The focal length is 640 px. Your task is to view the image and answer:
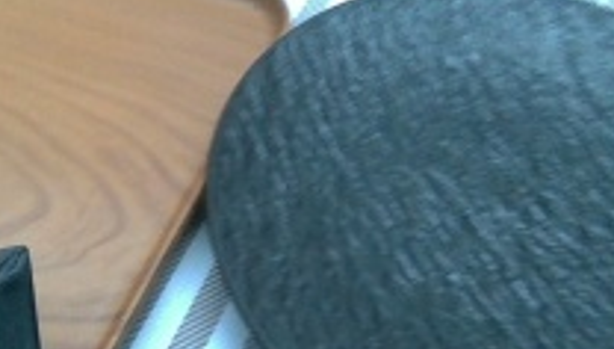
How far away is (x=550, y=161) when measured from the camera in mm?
240

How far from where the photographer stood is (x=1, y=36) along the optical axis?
287 millimetres

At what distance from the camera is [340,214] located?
0.720 feet

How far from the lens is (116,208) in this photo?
0.234 metres

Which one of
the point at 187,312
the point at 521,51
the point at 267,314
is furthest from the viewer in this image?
the point at 521,51

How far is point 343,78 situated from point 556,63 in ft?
0.283

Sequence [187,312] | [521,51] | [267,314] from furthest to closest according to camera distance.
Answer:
1. [521,51]
2. [187,312]
3. [267,314]

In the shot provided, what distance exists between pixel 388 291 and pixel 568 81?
0.121 meters

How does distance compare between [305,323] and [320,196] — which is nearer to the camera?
[305,323]

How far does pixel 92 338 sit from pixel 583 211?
0.173 meters

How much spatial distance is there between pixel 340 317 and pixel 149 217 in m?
0.083

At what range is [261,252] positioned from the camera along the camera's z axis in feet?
0.673

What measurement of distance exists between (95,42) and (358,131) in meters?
0.128

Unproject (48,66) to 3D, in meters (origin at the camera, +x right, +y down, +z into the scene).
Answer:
(-0.111, -0.046, 0.276)

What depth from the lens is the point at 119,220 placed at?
0.758ft

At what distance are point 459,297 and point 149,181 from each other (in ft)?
0.395

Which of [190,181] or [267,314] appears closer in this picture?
[267,314]

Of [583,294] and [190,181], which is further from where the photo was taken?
[190,181]

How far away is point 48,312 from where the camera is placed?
208 millimetres

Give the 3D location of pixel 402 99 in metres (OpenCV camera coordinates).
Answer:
(0.037, -0.029, 0.254)

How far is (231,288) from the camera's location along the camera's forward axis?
19.5cm

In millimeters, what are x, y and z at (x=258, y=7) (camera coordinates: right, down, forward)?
(-23, -76, 300)

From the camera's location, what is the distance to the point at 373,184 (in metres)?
0.229
